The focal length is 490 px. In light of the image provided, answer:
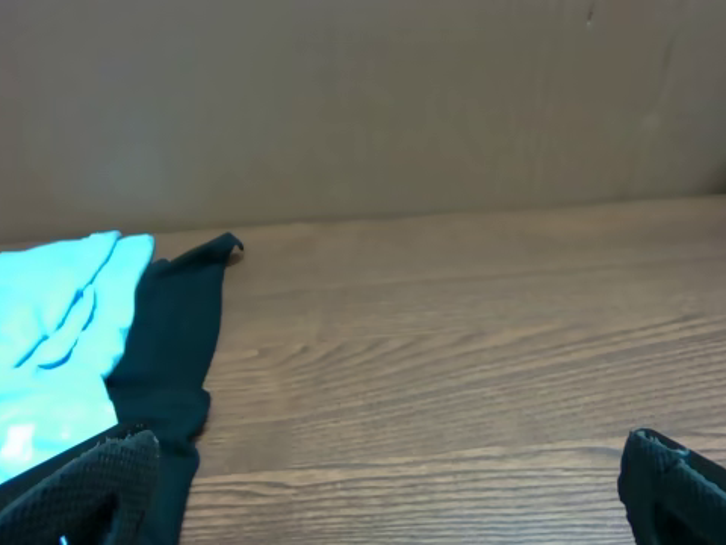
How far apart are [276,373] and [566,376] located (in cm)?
21.7

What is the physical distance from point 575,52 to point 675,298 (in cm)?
28.3

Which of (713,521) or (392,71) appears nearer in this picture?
(713,521)

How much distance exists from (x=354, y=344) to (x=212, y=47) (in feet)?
1.121

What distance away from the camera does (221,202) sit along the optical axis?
615 mm

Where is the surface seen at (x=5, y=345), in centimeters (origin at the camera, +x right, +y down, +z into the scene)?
(-27.8, 5.7, 39.5)

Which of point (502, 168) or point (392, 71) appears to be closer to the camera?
point (392, 71)

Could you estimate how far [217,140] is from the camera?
568 millimetres

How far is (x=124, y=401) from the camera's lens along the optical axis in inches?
13.28

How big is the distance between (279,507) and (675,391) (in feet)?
0.899

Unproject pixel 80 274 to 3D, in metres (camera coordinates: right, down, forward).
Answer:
(-0.281, 0.002, 0.504)

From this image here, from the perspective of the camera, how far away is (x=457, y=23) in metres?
0.499

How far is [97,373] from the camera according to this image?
14.09 inches

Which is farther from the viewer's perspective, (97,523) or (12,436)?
(12,436)

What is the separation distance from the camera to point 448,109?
55.1 centimetres

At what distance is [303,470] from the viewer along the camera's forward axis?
0.298 meters

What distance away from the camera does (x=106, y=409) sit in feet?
1.045
